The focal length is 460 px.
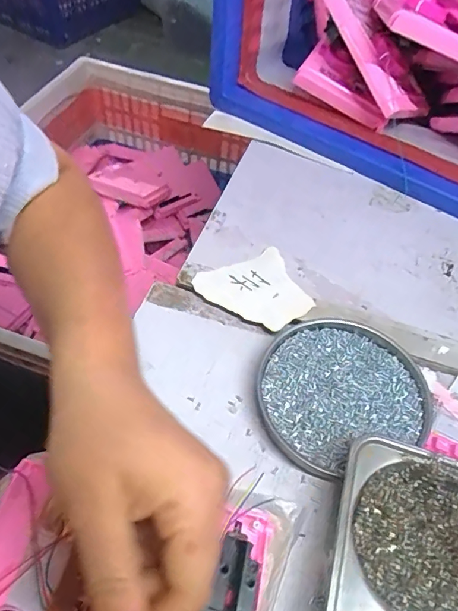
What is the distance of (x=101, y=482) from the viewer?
0.607 feet

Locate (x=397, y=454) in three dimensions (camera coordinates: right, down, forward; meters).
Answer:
(0.117, 0.104, 0.312)

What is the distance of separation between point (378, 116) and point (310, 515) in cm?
48.0

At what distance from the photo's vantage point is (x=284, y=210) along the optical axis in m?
0.526

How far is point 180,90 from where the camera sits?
116.9cm

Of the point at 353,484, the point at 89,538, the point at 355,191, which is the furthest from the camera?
the point at 355,191

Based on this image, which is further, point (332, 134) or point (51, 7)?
point (51, 7)

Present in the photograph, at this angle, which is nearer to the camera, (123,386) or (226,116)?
(123,386)

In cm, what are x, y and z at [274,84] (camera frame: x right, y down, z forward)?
(6.4, -30.7, 65.4)

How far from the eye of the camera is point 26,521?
27.6 centimetres

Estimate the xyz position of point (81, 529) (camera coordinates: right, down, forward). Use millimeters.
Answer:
(-60, 91, 182)

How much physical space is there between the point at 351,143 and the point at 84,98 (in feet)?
3.267

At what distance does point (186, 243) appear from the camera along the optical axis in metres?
1.086

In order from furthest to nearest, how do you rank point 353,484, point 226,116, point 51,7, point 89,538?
point 51,7 → point 226,116 → point 353,484 → point 89,538

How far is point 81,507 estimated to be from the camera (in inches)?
7.27

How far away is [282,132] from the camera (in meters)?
0.606

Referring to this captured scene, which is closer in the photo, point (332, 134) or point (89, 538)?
point (89, 538)

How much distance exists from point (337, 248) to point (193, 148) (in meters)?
0.875

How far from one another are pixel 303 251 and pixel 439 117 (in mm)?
289

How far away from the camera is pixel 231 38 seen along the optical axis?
58.5 centimetres

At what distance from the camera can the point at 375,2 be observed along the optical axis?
0.578 metres

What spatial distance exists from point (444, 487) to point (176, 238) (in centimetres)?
87.4

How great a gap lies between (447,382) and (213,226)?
0.273 meters
